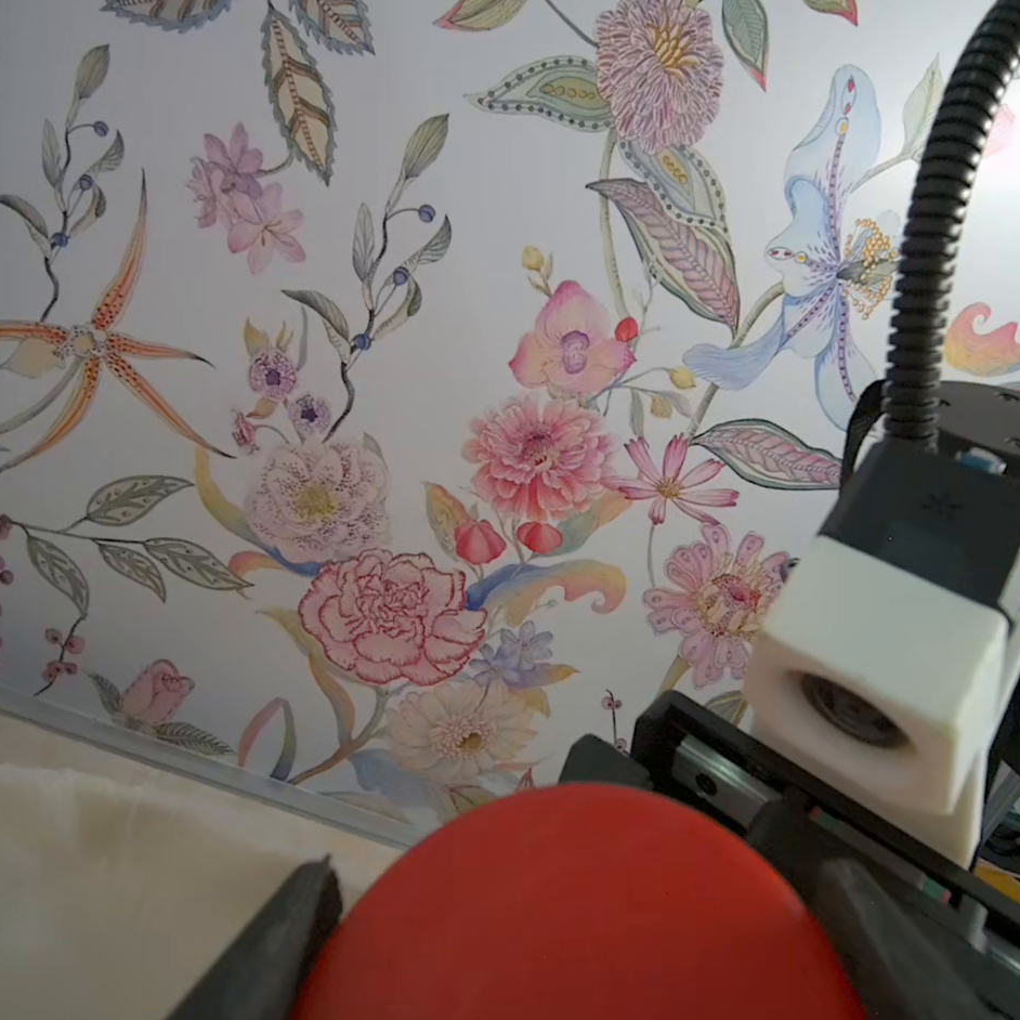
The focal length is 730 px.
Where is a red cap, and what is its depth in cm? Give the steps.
Pixel: (578, 984)
Edges: (313, 972), (844, 972)
Size in pixels = 844 - 313 = 531 px
Physical size ≈ 5.9 cm
Distance = focal length × physical size / size in pixels = 730 × 5.9 / 531 = 8.1 cm
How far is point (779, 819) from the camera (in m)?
0.16
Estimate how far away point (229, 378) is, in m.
0.57
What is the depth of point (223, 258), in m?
0.55
